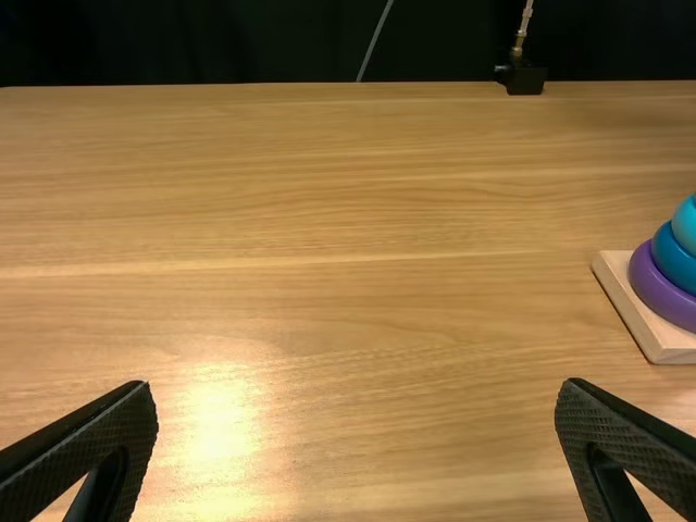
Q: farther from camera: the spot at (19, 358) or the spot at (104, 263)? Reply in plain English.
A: Probably the spot at (104, 263).
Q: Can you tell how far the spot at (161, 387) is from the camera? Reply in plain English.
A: The spot at (161, 387) sits about 23.3 centimeters away.
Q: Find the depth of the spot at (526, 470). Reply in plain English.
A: Its depth is about 20.3 centimeters.
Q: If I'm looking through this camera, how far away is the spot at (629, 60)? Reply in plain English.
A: The camera is 62.8 centimeters from the spot at (629, 60).
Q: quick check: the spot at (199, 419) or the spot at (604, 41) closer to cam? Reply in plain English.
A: The spot at (199, 419) is closer to the camera.
